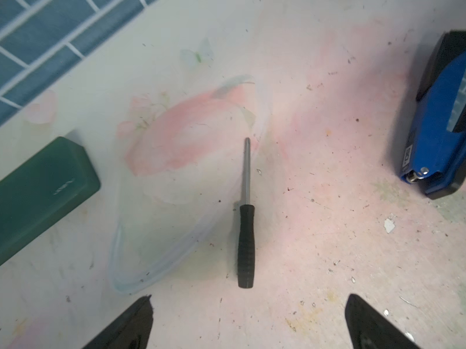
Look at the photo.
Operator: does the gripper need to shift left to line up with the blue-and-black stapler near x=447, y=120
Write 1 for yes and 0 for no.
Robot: 0
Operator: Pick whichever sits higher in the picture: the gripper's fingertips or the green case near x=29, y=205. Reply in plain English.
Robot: In the picture, the green case near x=29, y=205 appears higher than the gripper's fingertips.
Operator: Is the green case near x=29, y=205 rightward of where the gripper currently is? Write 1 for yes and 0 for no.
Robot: 0
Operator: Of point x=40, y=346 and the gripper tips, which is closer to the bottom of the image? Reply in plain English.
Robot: Point x=40, y=346 is closer to the bottom edge than the gripper tips.
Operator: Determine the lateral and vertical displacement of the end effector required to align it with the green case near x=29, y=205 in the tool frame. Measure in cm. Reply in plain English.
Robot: In the gripper frame, pointing the fingers straight at the green case near x=29, y=205 calls for a shift of 24.6 cm left and 2.9 cm down.
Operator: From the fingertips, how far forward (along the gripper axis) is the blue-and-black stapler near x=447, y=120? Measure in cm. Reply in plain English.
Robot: Ignoring sideways offset, the blue-and-black stapler near x=447, y=120 is ahead of the fingertips along the tool axis by 11.4 cm.
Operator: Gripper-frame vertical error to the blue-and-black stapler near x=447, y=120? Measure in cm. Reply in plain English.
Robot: The TCP, moving up or down in the tool frame to center on the blue-and-black stapler near x=447, y=120, needs to go 5.9 cm up.
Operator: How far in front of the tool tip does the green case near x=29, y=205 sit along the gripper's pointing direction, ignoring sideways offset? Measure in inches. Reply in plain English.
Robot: Along where the gripper points, the separation between its tips and the green case near x=29, y=205 is 5.2 in.
